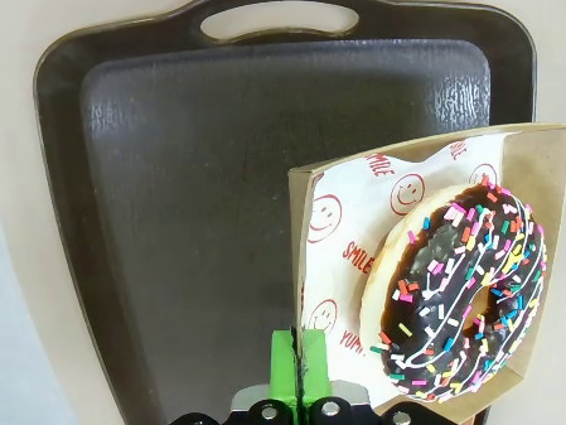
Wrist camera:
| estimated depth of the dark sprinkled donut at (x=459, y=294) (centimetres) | 15.7 |
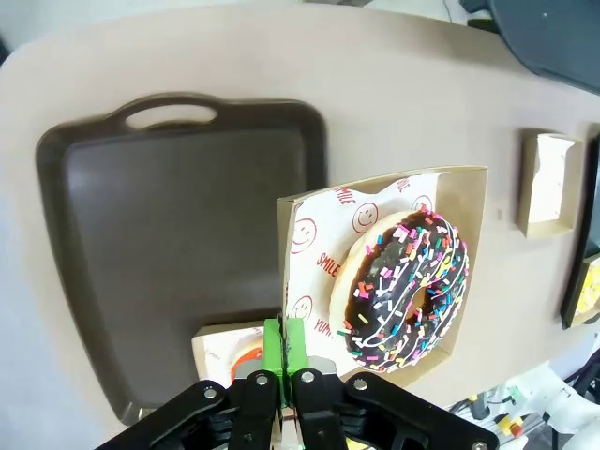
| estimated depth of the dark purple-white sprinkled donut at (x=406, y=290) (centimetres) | 16.1 |
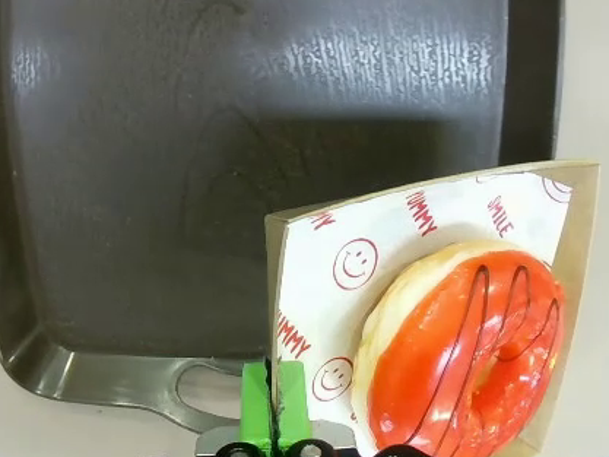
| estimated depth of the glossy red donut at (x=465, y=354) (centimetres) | 15.8 |
